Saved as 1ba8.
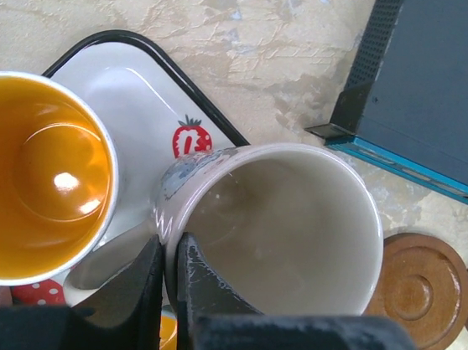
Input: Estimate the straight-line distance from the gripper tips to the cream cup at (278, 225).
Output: approx 0.071 m
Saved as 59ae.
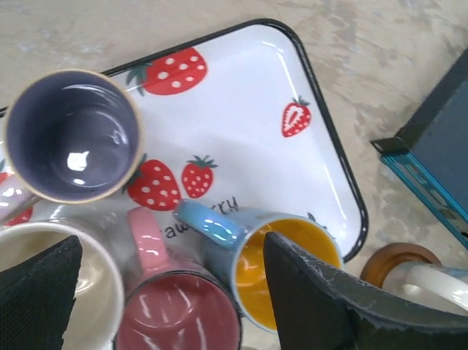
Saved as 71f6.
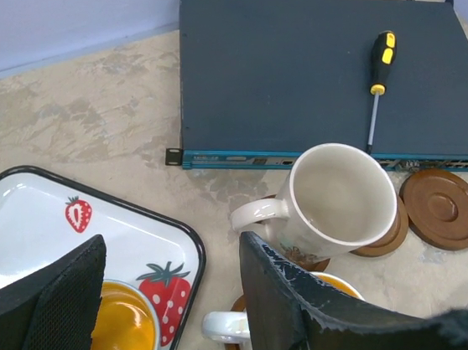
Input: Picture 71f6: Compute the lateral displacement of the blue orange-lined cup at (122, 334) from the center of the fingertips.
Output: I'd say 0.047 m to the left.
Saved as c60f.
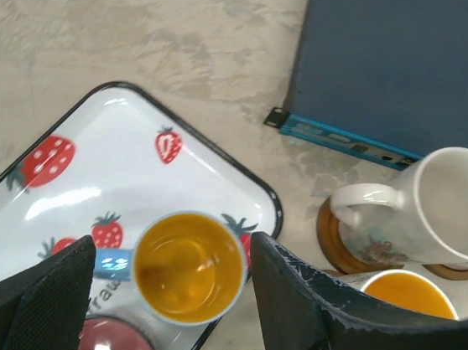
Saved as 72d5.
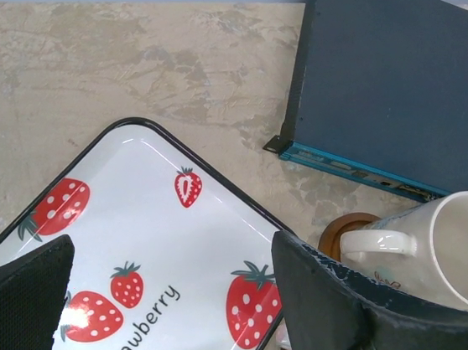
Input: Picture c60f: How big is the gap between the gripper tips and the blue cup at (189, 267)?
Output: It measures 0.154 m.
